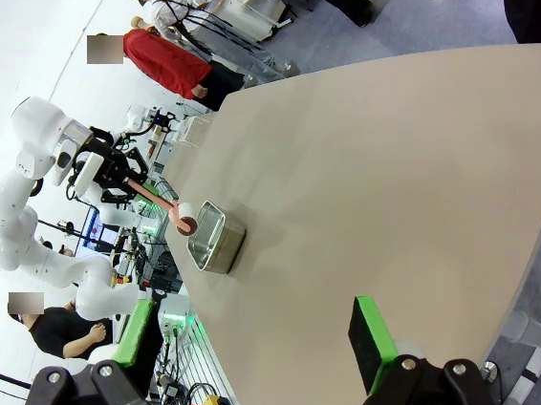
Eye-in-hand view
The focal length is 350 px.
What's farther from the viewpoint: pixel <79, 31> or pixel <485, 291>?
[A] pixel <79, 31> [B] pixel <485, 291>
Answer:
A
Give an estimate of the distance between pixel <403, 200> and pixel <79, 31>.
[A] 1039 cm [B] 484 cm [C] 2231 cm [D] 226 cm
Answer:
B
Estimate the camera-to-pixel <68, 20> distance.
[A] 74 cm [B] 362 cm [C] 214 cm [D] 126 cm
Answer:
B
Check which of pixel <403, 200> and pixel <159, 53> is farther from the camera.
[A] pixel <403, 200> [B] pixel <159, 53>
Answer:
B
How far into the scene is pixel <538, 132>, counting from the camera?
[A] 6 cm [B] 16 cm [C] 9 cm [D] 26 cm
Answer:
D
